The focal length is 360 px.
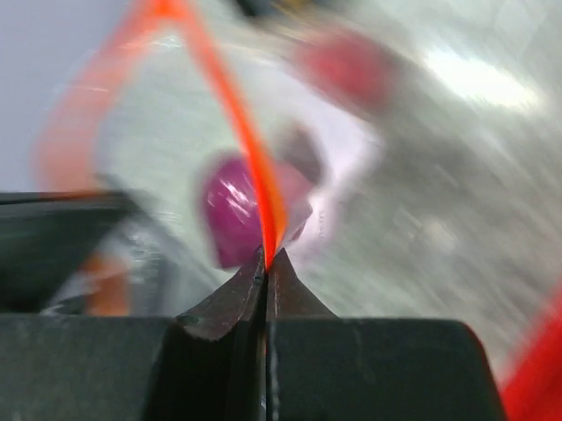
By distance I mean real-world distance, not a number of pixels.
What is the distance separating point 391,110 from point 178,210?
1.056ft

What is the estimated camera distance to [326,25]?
0.31 metres

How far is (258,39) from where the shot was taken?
364mm

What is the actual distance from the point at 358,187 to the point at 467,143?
3.74 inches

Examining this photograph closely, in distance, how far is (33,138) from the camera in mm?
566

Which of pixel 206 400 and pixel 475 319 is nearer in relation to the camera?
pixel 206 400

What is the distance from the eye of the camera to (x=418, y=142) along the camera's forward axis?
0.28m

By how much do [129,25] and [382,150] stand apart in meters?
0.42

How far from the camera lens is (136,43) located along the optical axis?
50.1 centimetres

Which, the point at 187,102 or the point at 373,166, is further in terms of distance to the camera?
the point at 187,102

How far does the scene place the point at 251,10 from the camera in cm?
36.2

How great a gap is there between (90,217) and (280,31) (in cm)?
26.0

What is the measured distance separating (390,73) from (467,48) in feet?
0.19

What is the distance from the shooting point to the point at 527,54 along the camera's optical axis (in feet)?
0.75

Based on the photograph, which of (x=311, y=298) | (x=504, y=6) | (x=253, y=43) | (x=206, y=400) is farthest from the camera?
(x=253, y=43)

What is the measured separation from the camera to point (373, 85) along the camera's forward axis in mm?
296

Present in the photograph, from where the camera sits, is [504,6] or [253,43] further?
[253,43]

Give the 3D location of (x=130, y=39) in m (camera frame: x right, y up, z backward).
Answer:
(-0.214, 0.244, -0.509)

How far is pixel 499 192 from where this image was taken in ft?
0.82

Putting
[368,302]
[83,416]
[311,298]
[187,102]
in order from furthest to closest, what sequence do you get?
[187,102], [368,302], [311,298], [83,416]

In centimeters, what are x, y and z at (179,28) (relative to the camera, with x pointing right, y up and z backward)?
(-12.3, 22.3, -43.7)

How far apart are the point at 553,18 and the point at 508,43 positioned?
0.081ft

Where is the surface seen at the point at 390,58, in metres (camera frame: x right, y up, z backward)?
(0.087, 0.121, -0.284)
